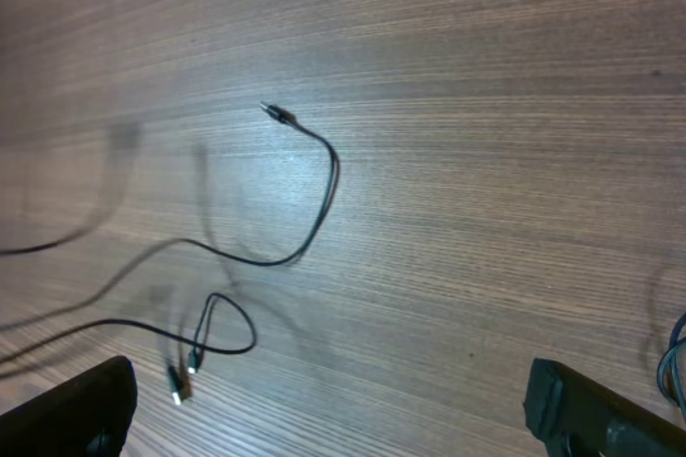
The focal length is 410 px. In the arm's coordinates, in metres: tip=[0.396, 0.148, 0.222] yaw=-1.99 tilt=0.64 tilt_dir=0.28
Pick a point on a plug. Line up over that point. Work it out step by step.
Plug: at (173, 378)
Going straight down, the gripper lands at: (474, 289)
Offset right in the image ≈ -0.312 m
Offset up in the image ≈ -0.113 m
Image right, in the arm's axes = (cos(yaw), sin(yaw)) = (cos(-1.99), sin(-1.99)) = (-0.407, -0.913)
Image up, in the arm's axes = (-sin(yaw), cos(yaw)) = (0.913, -0.407)
Move = offset right × image right + offset up × image up = -0.312 × (-0.407, -0.913) + (-0.113) × (0.913, -0.407) = (0.024, 0.331) m
New position = tip + move = (0.396, 0.148) + (0.024, 0.331) = (0.420, 0.479) m
Length of the move = √(0.024² + 0.331²) = 0.332 m
Lined up before moving (within 0.02 m)? 0.332 ≥ 0.02, so no
